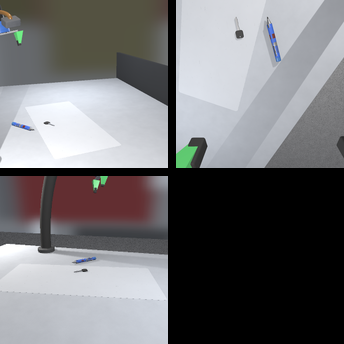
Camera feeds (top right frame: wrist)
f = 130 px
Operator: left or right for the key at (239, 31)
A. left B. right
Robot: A.
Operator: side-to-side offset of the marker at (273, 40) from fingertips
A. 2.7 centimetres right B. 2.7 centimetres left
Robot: A.
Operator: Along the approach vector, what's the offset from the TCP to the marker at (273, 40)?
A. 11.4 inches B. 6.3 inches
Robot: A.
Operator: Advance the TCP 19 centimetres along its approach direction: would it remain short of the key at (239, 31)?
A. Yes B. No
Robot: A.
